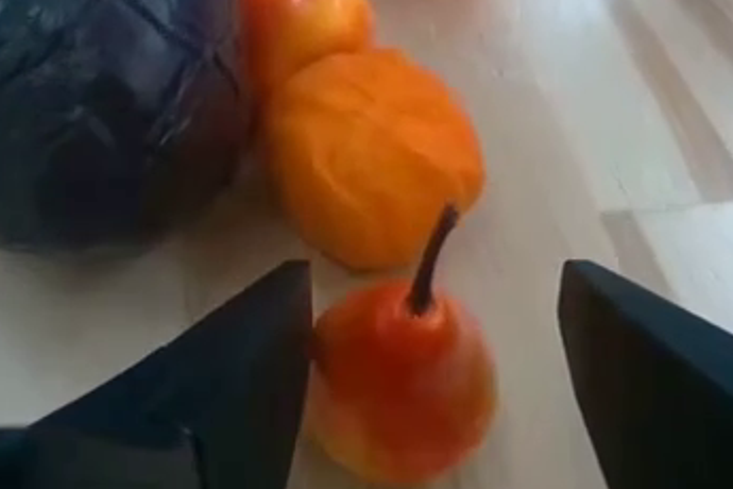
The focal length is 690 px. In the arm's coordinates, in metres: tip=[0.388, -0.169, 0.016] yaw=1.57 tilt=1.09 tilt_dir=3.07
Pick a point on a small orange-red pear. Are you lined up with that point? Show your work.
Small orange-red pear: pixel (402, 381)
Going straight down, the gripper lands at: (448, 291)
Gap right in the picture ≈ -0.008 m
Gap up in the picture ≈ -0.015 m
Picture right, in the arm's axes = (cos(yaw), sin(yaw)) = (cos(1.57), sin(1.57)) = (0.001, 1.000)
Picture up, in the arm's axes = (-sin(yaw), cos(yaw)) = (-1.000, 0.001)
Move = gap right × picture right + gap up × picture up = -0.008 × (0.001, 1.000) + (-0.015) × (-1.000, 0.001) = (0.015, -0.008) m
Target = tip + move = (0.388, -0.169) + (0.015, -0.008) = (0.403, -0.177) m
Length of the move = √(0.015² + (-0.008)²) = 0.017 m
Lined up (within 0.02 m)? 0.017 < 0.02, so yes
